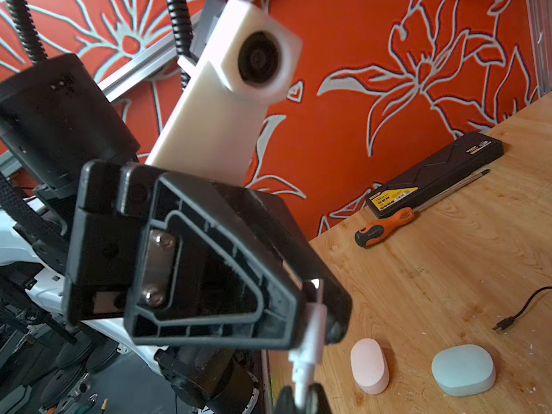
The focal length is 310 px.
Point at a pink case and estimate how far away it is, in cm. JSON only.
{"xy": [370, 366], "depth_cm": 37.3}
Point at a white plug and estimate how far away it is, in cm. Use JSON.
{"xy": [309, 354], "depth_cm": 9.3}
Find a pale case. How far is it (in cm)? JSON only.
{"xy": [463, 370], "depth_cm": 32.1}
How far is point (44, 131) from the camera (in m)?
0.160
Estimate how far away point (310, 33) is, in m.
0.564
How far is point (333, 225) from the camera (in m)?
0.743
